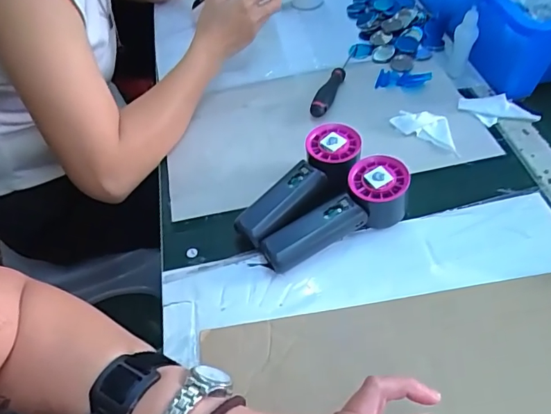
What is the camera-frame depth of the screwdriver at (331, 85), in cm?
62.4
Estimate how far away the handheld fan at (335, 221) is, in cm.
45.9
